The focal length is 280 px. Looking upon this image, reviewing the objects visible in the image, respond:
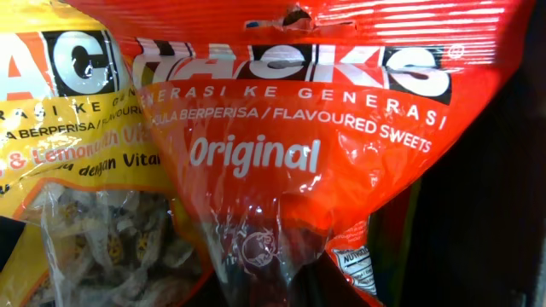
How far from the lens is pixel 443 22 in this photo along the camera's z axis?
2.86 inches

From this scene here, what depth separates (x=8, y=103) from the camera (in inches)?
3.41

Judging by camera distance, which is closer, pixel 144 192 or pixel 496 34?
pixel 496 34

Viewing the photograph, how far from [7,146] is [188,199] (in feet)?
0.219

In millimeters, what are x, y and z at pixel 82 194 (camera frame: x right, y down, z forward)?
(-67, 14, 95)

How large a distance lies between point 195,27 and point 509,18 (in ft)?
0.273

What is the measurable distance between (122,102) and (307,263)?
82 mm

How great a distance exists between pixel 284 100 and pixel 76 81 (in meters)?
0.075

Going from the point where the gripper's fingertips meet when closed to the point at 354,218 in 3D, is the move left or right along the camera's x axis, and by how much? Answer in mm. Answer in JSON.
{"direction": "right", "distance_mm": 21}

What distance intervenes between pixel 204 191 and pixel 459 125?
0.069 m

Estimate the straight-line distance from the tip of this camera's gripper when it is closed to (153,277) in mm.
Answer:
50

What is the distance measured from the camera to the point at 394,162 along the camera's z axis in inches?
2.77

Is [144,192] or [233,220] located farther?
[144,192]

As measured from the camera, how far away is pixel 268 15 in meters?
0.074

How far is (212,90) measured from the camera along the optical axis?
0.241 feet

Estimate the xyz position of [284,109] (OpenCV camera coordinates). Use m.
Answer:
(0.002, -0.011, 0.068)

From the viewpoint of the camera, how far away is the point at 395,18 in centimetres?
7.3

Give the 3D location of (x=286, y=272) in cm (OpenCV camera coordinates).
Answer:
(0.3, 2.9, 6.7)

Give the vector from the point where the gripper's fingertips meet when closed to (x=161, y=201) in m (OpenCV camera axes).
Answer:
(-0.042, -0.016, 0.010)

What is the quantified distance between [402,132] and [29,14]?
116mm

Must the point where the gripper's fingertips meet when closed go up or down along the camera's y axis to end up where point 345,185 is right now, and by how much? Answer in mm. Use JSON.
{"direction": "up", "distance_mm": 26}

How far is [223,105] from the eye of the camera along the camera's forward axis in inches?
2.80

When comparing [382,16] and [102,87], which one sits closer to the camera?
[382,16]

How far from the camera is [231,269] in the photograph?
0.066m

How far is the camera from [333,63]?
0.076m
